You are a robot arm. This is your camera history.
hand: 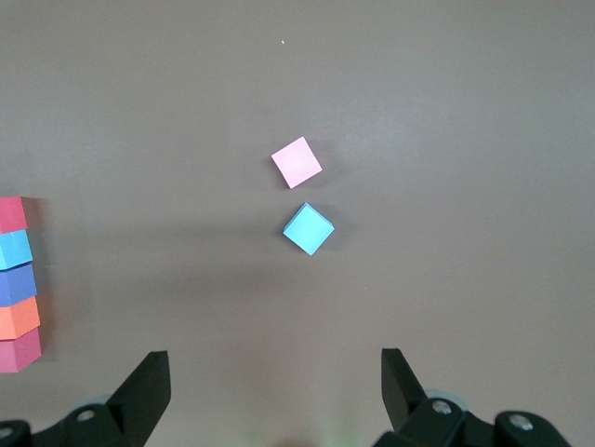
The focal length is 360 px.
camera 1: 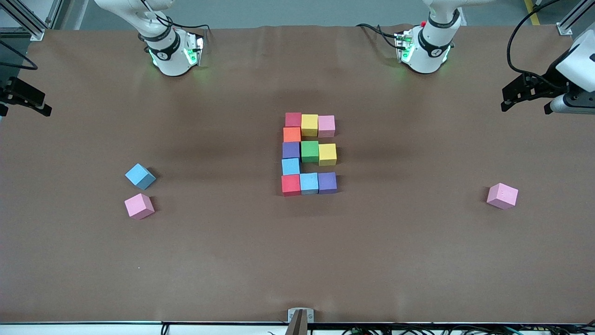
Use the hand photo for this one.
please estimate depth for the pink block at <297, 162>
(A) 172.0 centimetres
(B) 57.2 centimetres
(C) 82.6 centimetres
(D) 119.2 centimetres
(B)
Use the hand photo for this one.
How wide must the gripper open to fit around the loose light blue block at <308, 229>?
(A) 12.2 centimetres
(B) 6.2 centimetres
(B)
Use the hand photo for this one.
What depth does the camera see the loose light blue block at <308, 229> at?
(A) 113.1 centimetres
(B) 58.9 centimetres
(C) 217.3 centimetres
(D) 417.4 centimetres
(B)
